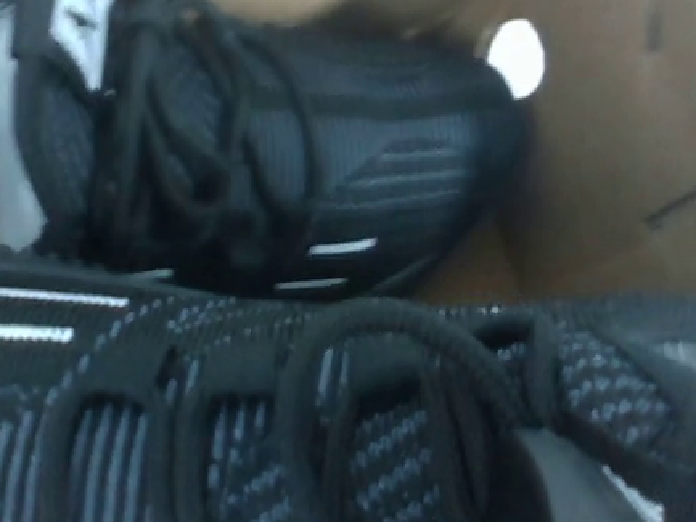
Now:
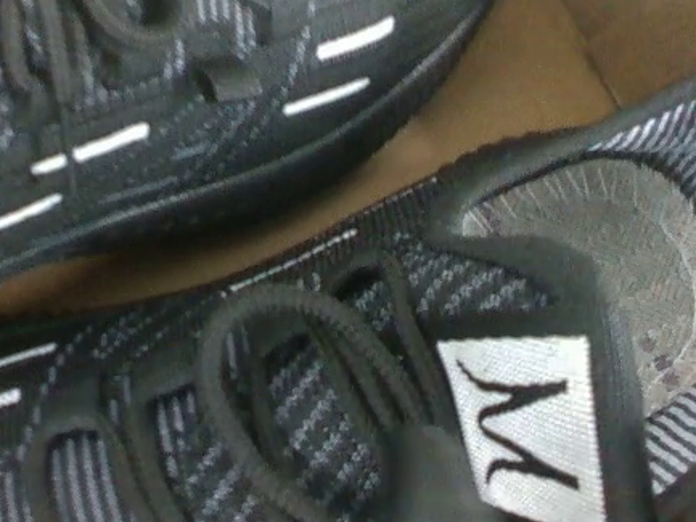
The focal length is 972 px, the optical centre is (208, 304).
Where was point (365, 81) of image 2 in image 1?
[344, 279]
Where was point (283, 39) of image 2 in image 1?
[289, 235]
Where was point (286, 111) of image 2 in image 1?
[279, 287]
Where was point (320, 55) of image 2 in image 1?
[314, 253]
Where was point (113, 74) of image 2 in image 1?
[161, 230]
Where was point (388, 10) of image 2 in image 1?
[373, 232]
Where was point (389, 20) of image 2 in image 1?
[372, 240]
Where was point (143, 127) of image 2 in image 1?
[172, 273]
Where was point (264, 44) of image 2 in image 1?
[274, 235]
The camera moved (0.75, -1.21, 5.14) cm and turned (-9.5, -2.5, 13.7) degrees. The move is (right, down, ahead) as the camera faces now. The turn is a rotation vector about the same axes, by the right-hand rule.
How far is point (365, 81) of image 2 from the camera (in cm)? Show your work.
Match in image 1: (344, 279)
Lens distortion: small
Without the rotation = (344, 279) rotated by (9.5, 2.5, -13.7) degrees = (361, 78)
Disparity in x = 361 - 365 = -4 px, too small to triangulate
Estimated depth ≈ 21.7 cm
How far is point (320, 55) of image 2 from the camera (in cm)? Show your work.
Match in image 1: (314, 253)
Lens distortion: small
Without the rotation = (314, 253) rotated by (9.5, 2.5, -13.7) degrees = (325, 59)
Disparity in x = 325 - 320 = 5 px, too small to triangulate
Estimated depth ≈ 20.2 cm
